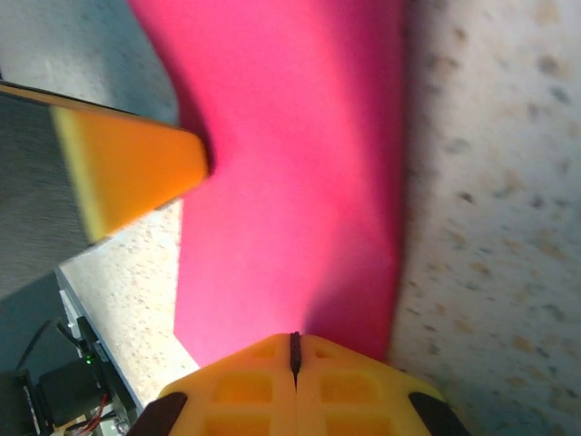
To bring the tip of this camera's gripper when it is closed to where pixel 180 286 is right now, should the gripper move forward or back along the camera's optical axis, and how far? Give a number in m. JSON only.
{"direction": "forward", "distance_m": 0.074}

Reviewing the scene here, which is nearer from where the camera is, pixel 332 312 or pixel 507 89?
pixel 507 89

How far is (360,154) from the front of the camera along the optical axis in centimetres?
6.7

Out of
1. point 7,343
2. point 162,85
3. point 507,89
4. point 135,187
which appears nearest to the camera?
point 507,89

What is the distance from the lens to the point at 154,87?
0.13 m

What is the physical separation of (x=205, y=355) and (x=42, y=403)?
348 mm

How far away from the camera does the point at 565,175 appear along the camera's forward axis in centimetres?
4.6

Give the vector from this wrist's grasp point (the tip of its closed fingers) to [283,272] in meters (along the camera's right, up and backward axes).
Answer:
(-0.004, 0.020, -0.008)

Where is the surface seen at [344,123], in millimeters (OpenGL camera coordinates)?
(10, 19, -68)

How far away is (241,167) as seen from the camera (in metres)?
0.10

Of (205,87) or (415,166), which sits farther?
(205,87)

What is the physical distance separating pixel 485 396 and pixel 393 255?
0.03m

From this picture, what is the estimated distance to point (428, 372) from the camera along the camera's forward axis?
0.07 meters

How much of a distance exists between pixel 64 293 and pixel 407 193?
722 mm

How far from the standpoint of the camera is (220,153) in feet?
0.36

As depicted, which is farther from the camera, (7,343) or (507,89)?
(7,343)

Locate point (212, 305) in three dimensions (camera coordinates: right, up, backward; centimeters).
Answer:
(-3.2, -3.4, -14.5)

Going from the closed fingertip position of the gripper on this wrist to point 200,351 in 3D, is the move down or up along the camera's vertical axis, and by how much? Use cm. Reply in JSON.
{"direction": "down", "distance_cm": 2.8}

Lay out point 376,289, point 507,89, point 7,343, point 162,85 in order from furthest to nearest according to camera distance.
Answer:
point 7,343
point 162,85
point 376,289
point 507,89

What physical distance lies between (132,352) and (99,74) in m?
0.23

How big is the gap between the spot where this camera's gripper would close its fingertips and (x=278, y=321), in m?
0.02

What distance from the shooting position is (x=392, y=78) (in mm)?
60

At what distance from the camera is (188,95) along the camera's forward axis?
11.2 centimetres

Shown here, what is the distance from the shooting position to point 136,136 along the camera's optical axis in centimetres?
9.6

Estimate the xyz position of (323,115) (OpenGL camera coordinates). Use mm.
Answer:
(6, 21, -72)

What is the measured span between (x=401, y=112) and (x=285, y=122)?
0.03m

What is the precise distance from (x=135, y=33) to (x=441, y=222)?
13.2 centimetres
